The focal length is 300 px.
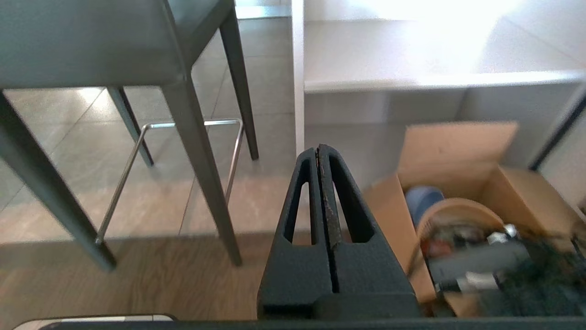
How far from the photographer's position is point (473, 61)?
0.60m

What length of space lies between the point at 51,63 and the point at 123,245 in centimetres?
61.2

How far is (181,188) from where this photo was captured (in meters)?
1.01

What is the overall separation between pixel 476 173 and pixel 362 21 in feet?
1.61

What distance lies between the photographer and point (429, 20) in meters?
0.77

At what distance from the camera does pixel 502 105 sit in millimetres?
799

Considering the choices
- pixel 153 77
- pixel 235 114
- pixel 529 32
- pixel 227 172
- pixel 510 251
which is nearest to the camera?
pixel 153 77

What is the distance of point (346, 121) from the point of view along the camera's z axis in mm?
1023

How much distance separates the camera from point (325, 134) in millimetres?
988

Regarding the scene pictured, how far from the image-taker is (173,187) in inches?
39.93

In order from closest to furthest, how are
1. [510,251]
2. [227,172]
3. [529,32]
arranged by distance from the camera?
1. [510,251]
2. [529,32]
3. [227,172]

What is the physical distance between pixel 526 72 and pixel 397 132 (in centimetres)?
43.2

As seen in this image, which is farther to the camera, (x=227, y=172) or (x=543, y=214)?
(x=227, y=172)

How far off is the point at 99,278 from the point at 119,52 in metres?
0.67

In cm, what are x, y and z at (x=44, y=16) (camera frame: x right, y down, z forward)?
(-30.8, -18.5, 35.7)

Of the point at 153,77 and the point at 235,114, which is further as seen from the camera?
the point at 235,114

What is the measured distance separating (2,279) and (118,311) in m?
0.36

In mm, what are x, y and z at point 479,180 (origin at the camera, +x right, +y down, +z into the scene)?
(467, 34, 750)

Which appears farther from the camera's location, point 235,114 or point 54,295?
point 235,114

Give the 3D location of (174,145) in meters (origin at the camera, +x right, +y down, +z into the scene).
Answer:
(-0.485, -0.084, 1.174)

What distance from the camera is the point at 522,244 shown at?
543 millimetres

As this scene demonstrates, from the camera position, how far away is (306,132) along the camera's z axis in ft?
3.29

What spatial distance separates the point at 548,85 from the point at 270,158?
81.1cm
